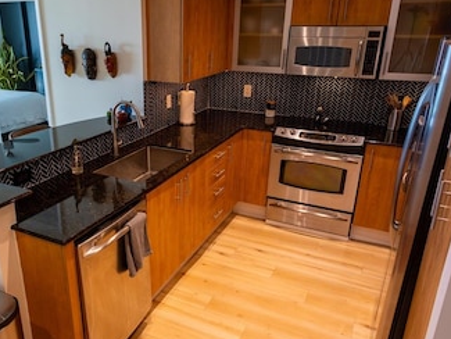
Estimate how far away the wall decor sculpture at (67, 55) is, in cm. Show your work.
Edges: (63, 33), (69, 77)
Physical size ≈ 40.3 cm
Size in the image = √((69 − 63)² + (77 − 33)²) = 44 px
Focal length ≈ 400 px
Distance = focal length × physical size / size in the image = 400 × 40.3 / 44 = 366.4 cm
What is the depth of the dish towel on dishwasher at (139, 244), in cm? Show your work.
Edges: (136, 212), (138, 272)
Physical size ≈ 32.5 cm
Size in the image = √((138 − 136)² + (272 − 212)²) = 60 px
Distance = focal length × physical size / size in the image = 400 × 32.5 / 60 = 216.7 cm
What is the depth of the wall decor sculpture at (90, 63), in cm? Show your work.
Edges: (88, 47), (90, 80)
Physical size ≈ 29.1 cm
Size in the image = √((90 − 88)² + (80 − 47)²) = 33 px
Distance = focal length × physical size / size in the image = 400 × 29.1 / 33 = 352.7 cm
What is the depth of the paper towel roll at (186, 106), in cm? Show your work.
Edges: (186, 88), (186, 125)
Physical size ≈ 34.4 cm
Size in the image = 125 − 88 = 37 px
Distance = focal length × physical size / size in the image = 400 × 34.4 / 37 = 371.9 cm
